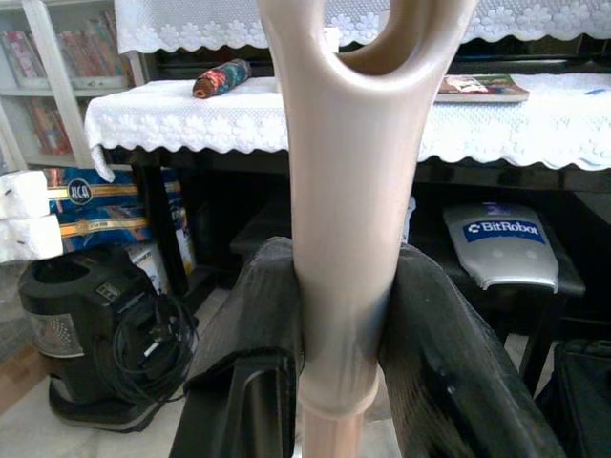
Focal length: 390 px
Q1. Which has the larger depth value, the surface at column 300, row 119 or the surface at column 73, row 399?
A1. the surface at column 73, row 399

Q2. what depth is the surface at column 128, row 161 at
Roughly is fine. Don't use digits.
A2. eighty-seven centimetres

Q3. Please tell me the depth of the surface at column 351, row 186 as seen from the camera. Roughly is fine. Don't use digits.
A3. six centimetres

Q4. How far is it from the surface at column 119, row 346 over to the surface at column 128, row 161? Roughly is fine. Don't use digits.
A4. forty centimetres

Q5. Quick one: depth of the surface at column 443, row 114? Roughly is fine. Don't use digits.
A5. sixty-four centimetres

